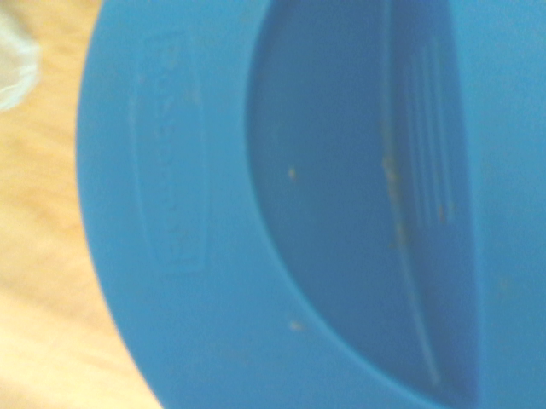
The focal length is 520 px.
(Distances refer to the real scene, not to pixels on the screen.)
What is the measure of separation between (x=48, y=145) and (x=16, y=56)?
6.6 centimetres

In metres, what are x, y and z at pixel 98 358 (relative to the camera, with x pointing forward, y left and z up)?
(0.375, 0.126, -0.114)

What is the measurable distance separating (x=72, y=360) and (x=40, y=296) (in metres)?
0.052

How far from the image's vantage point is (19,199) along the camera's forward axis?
0.376 meters

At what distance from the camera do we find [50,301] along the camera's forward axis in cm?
37.6

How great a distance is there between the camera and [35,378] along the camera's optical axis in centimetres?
37.6

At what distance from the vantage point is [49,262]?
376 millimetres

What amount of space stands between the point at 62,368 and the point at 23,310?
0.050 metres

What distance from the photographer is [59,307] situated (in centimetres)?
37.6

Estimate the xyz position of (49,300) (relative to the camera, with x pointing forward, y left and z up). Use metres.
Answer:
(0.376, 0.161, -0.073)

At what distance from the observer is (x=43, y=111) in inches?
14.76

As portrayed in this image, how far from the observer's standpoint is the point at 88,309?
37.6 cm

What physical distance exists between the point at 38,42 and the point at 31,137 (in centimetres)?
6.8

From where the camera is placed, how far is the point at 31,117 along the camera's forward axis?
375 mm

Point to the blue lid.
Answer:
(281,204)
